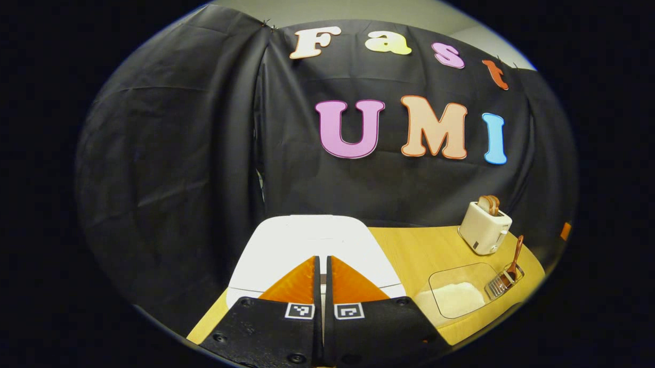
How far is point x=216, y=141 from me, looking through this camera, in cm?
50 cm
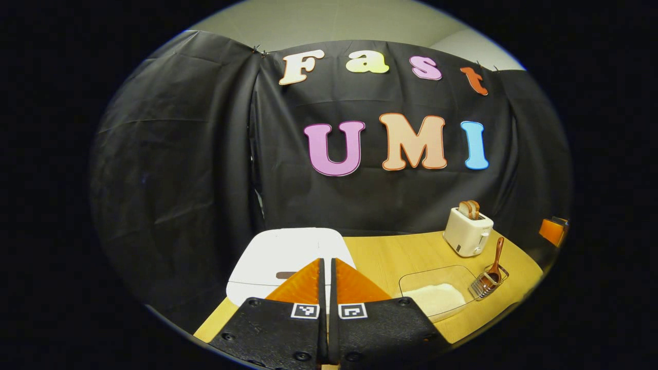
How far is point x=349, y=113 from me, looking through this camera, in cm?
66 cm
